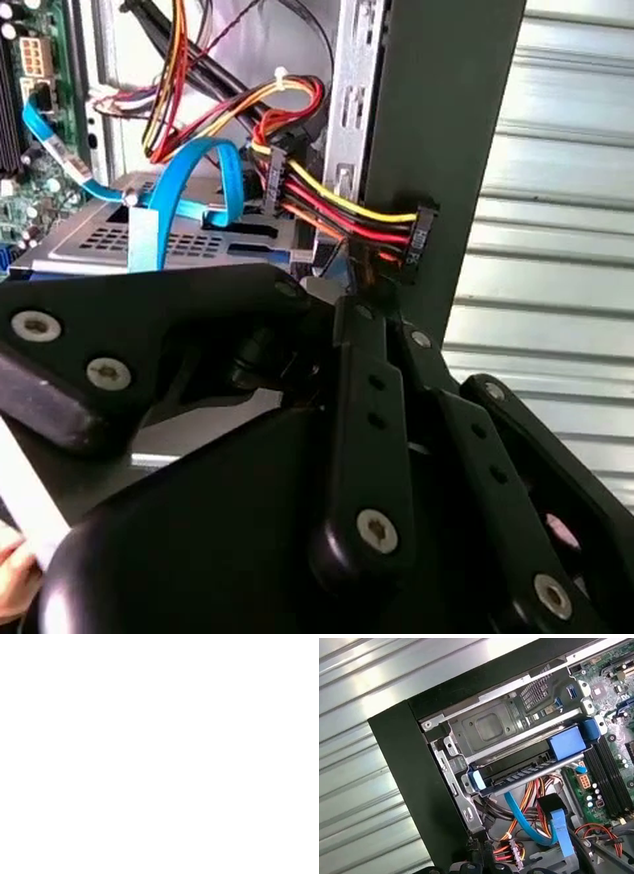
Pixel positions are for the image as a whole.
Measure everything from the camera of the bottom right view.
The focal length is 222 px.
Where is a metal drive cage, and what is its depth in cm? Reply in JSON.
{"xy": [494, 728], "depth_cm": 34.1}
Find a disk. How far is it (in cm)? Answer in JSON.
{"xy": [527, 771], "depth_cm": 19.5}
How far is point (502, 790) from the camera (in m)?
0.199
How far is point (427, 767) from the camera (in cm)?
17.4
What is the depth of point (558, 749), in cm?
18.7
